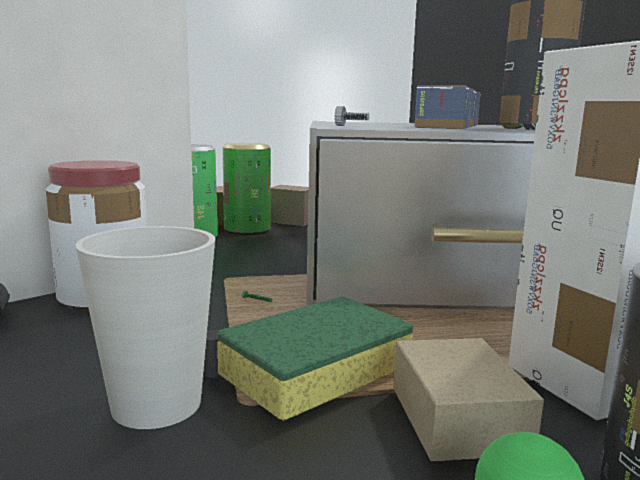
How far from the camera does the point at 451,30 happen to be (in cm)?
518.5

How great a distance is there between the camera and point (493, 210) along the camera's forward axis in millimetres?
438

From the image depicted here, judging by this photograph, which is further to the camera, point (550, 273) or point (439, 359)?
point (550, 273)

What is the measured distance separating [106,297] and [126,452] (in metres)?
0.079

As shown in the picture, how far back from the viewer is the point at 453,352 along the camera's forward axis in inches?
12.23

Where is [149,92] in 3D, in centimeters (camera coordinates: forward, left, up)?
(52.4, 16.7, 14.5)

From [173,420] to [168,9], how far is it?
1.320 feet

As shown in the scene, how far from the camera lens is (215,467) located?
0.854ft

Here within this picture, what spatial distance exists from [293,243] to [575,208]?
43.2 cm

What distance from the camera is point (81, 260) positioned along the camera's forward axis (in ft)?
0.883

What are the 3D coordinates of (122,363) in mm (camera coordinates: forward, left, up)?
(277, 102, -64)

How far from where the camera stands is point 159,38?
52.1 centimetres

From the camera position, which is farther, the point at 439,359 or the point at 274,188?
the point at 274,188

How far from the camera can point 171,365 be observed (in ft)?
0.926

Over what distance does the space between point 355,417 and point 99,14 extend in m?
0.411

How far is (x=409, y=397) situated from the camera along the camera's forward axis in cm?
29.8

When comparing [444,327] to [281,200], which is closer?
[444,327]
